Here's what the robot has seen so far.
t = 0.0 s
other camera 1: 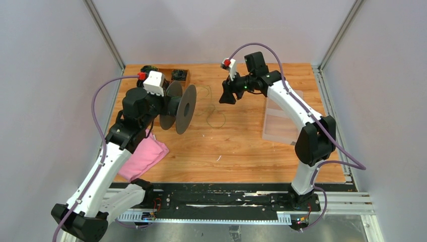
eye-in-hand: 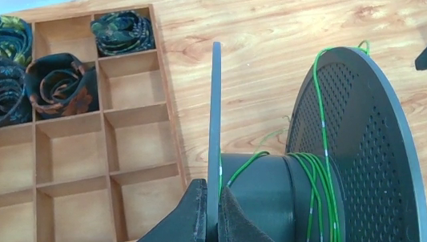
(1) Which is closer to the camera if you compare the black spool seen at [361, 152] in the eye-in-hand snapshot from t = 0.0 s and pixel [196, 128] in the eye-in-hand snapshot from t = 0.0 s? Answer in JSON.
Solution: {"answer": "black spool seen at [361, 152] in the eye-in-hand snapshot from t = 0.0 s"}
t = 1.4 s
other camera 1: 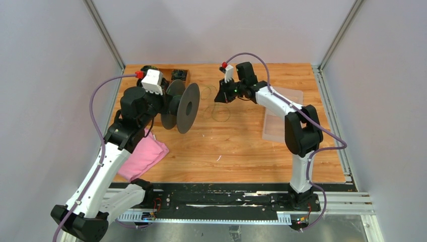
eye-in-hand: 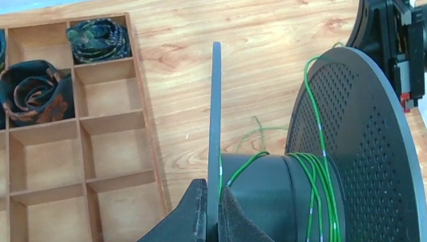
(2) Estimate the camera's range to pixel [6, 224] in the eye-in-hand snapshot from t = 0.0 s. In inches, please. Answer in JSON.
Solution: {"answer_in": 16.3}
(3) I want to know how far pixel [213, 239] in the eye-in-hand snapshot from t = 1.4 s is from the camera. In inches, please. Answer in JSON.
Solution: {"answer_in": 3.5}
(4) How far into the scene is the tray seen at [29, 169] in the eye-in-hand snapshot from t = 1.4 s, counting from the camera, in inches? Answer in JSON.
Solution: {"answer_in": 17.5}
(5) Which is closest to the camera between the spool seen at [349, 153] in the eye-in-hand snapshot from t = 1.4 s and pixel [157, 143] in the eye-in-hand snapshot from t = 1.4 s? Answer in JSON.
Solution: {"answer": "spool seen at [349, 153] in the eye-in-hand snapshot from t = 1.4 s"}
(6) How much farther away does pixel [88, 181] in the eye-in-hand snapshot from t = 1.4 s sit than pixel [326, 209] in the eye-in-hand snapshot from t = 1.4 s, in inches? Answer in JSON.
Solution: {"answer_in": 9.4}
